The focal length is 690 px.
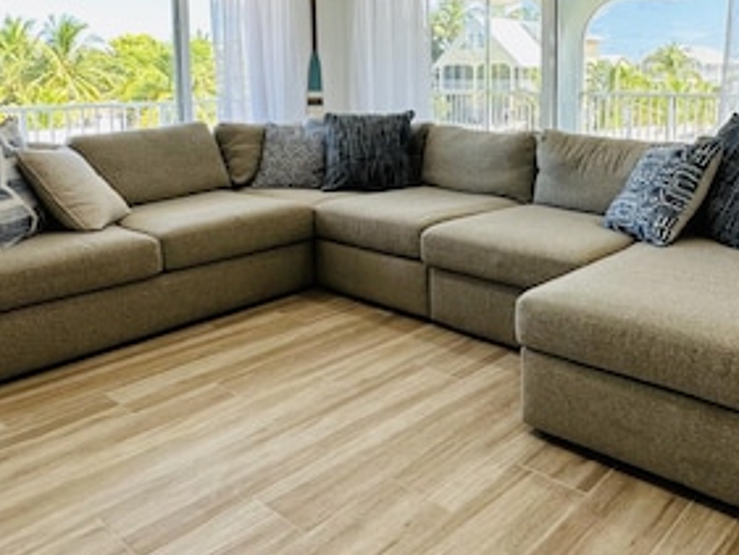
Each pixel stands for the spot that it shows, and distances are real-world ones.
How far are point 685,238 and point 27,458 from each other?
2268mm

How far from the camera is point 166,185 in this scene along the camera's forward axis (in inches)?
147

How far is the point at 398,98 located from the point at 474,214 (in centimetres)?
197

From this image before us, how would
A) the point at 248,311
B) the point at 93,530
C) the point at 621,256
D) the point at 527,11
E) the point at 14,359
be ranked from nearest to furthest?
1. the point at 93,530
2. the point at 621,256
3. the point at 14,359
4. the point at 248,311
5. the point at 527,11

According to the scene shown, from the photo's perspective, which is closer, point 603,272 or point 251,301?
point 603,272

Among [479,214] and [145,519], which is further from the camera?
[479,214]

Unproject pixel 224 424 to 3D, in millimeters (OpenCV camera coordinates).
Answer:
(-433, 434, 2409)

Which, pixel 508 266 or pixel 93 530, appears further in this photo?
pixel 508 266

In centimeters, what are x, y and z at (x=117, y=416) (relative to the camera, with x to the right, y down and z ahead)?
(-79, 42, 252)

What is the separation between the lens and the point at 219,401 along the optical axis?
257 cm

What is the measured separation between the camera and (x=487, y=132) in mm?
3577

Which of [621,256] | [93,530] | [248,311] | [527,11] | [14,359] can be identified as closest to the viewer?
[93,530]

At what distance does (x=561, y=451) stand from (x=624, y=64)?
10.0ft

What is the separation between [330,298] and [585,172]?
4.60 ft

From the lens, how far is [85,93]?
450cm

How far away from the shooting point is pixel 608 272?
2.17 m

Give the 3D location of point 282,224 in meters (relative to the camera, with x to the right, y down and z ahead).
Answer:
(-0.39, -0.28, 3.43)

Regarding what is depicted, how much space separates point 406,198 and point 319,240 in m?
0.49

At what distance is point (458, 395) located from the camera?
2487mm

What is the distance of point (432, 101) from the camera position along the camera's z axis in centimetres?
477

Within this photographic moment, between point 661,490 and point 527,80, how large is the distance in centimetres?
321

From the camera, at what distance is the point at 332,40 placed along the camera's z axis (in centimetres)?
517

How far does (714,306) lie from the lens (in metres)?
1.81
